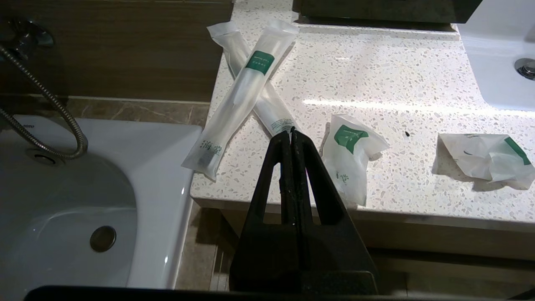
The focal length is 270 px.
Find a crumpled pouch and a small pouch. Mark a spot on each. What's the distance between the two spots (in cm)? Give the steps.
Crumpled pouch: pixel (487, 156), depth ≈ 23.7 cm
Small pouch: pixel (349, 155), depth ≈ 25.1 cm
Difference in the image plane ≈ 11.8 cm
Depth difference = 25.1 − 23.7 = 1.4 cm
Total distance = √(difference in the image plane² + depth difference²) = √(11.8² + 1.4²) = 11.9 cm
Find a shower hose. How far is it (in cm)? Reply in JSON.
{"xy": [50, 100], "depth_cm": 46.9}
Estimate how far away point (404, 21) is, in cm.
37.8
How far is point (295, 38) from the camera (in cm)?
35.0
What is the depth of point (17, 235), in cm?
81.0
